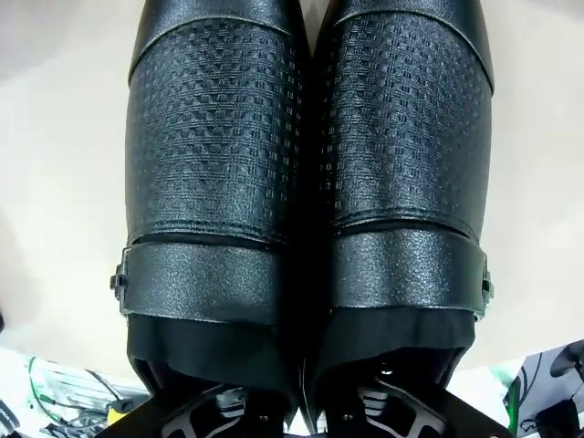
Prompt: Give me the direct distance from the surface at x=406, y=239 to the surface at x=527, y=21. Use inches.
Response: The distance is about 6.1in.

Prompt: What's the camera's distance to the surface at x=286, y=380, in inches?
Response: Looks like 3.6in.

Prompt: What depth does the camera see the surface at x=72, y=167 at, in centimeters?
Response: 16.5cm.

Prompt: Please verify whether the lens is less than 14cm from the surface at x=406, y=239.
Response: Yes

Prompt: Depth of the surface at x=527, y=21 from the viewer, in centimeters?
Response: Somewhere near 12.1cm.

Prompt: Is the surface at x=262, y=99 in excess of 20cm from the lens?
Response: No

